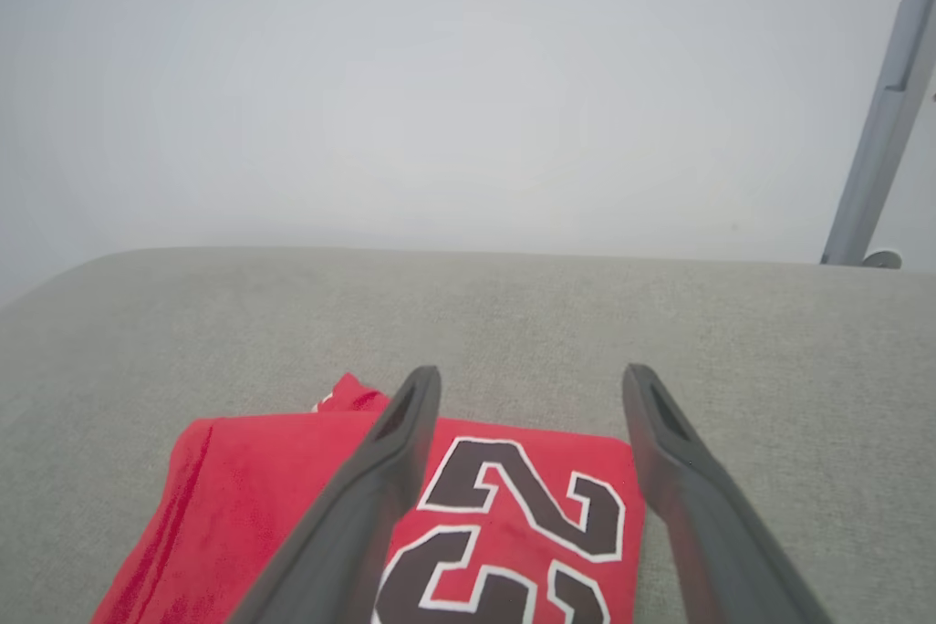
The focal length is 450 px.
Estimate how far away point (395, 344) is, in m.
0.330
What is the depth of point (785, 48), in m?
0.429
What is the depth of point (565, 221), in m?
0.596
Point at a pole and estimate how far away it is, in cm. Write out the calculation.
Position in the image: (886, 118)
Opposite edges: (868, 110), (913, 124)
Size in the image = √((913 − 868)² + (124 − 110)²) = 47 px
True size ≈ 4.9 cm
Distance from the camera = focal length × true size / size in the image = 450 × 4.9 / 47 = 46.9 cm
